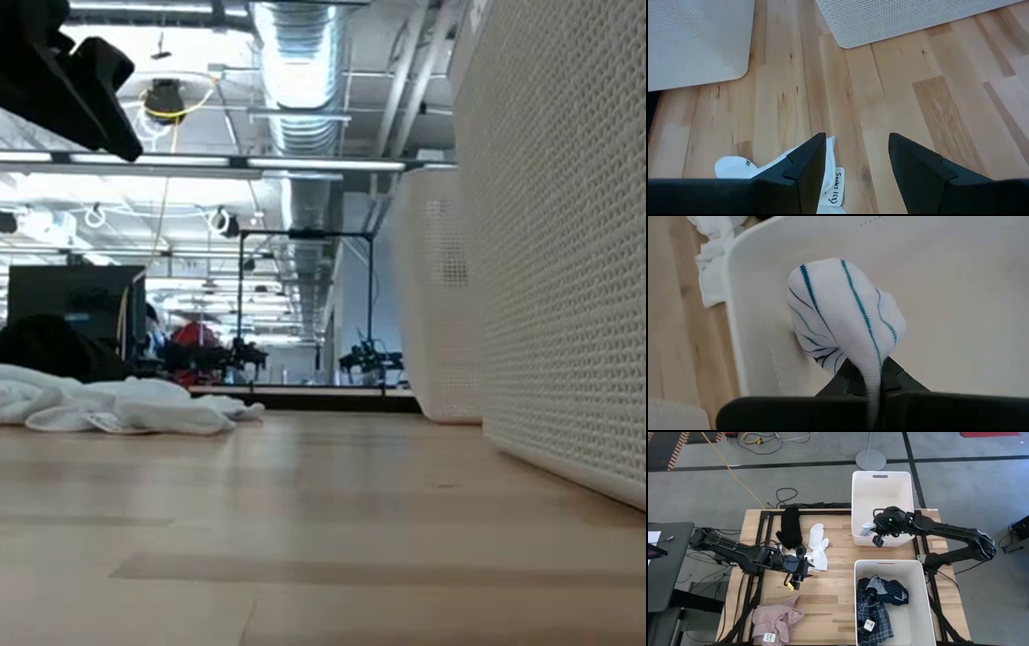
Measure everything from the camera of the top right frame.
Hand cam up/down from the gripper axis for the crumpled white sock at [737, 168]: Down
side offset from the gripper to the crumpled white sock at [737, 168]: 16.7 cm left
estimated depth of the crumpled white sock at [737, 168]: 29.1 cm
